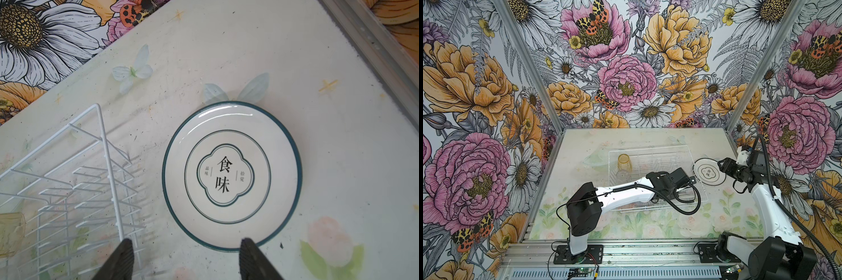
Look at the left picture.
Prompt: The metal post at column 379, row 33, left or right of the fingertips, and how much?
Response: right 28.3 centimetres

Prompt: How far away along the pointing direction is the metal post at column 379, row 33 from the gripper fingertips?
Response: 24.7 centimetres

